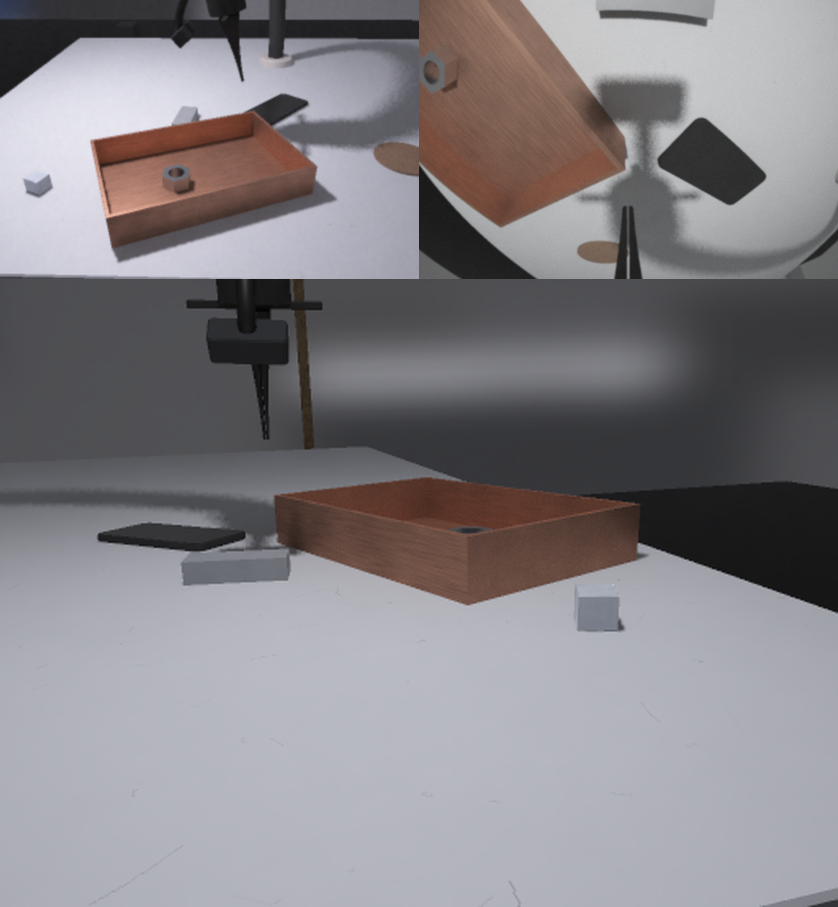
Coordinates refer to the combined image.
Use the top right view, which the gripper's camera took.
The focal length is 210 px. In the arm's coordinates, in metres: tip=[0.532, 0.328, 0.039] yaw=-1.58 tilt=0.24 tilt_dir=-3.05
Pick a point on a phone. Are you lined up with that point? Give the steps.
Phone: at (711, 163)
Where the gripper would land: (625, 116)
Gap right in the image ≈ 0.095 m
Gap up in the image ≈ -0.051 m
Image right, in the arm's axes = (cos(yaw), sin(yaw)) = (cos(-1.58), sin(-1.58)) = (-0.009, -1.000)
Image up, in the arm's axes = (-sin(yaw), cos(yaw)) = (1.000, -0.009)
Move = gap right × image right + gap up × image up = 0.095 × (-0.009, -1.000) + (-0.051) × (1.000, -0.009) = (-0.052, -0.095) m
Goal = tip + move = (0.532, 0.328) + (-0.052, -0.095) = (0.480, 0.233) m
Length of the move = √((-0.052)² + (-0.095)²) = 0.108 m
Lined up (within 0.02 m)? 0.108 ≥ 0.02, so no
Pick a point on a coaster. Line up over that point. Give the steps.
Coaster: at (599, 251)
Where the gripper would land: (625, 116)
Gap right in the image ≈ -0.052 m
Gap up in the image ≈ -0.268 m
Image right, in the arm's axes = (cos(yaw), sin(yaw)) = (cos(-1.58), sin(-1.58)) = (-0.009, -1.000)
Image up, in the arm's axes = (-sin(yaw), cos(yaw)) = (1.000, -0.009)
Move = gap right × image right + gap up × image up = -0.052 × (-0.009, -1.000) + (-0.268) × (1.000, -0.009) = (-0.268, 0.054) m
Goal = tip + move = (0.532, 0.328) + (-0.268, 0.054) = (0.264, 0.382) m
Length of the move = √((-0.268)² + 0.054²) = 0.273 m
Lined up before moving (within 0.02 m)? 0.273 ≥ 0.02, so no
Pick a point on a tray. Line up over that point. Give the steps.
Tray: at (490, 99)
Where the gripper would land: (625, 116)
Gap right in the image ≈ -0.129 m
Gap up in the image ≈ 0.031 m
Image right, in the arm's axes = (cos(yaw), sin(yaw)) = (cos(-1.58), sin(-1.58)) = (-0.009, -1.000)
Image up, in the arm's axes = (-sin(yaw), cos(yaw)) = (1.000, -0.009)
Move = gap right × image right + gap up × image up = -0.129 × (-0.009, -1.000) + 0.031 × (1.000, -0.009) = (0.032, 0.129) m
Goal = tip + move = (0.532, 0.328) + (0.032, 0.129) = (0.564, 0.457) m
Length of the move = √(0.032² + 0.129²) = 0.133 m
Lined up before moving (within 0.02 m)? 0.133 ≥ 0.02, so no
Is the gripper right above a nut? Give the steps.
Nut: at (431, 69)
Where the gripper would land: (625, 116)
Gap right in the image ≈ -0.189 m
Gap up in the image ≈ 0.081 m
Image right, in the arm's axes = (cos(yaw), sin(yaw)) = (cos(-1.58), sin(-1.58)) = (-0.009, -1.000)
Image up, in the arm's axes = (-sin(yaw), cos(yaw)) = (1.000, -0.009)
Move = gap right × image right + gap up × image up = -0.189 × (-0.009, -1.000) + 0.081 × (1.000, -0.009) = (0.083, 0.188) m
Goal = tip + move = (0.532, 0.328) + (0.083, 0.188) = (0.615, 0.516) m
Length of the move = √(0.083² + 0.188²) = 0.206 m
Lined up (within 0.02 m)? 0.206 ≥ 0.02, so no
